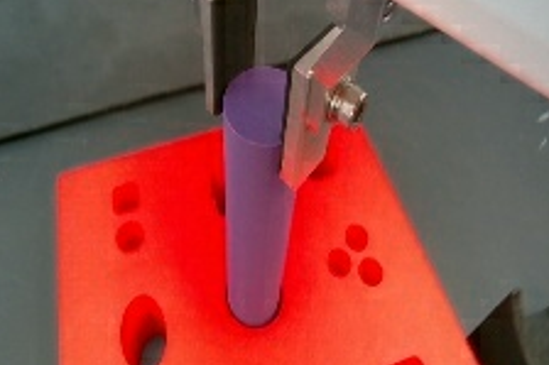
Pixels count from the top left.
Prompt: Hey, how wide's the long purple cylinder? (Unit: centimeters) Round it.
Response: Maybe 3 centimeters.

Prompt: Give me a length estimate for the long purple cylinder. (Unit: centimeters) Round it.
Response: I'd say 12 centimeters.

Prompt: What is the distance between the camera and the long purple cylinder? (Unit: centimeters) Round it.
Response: Close to 16 centimeters.

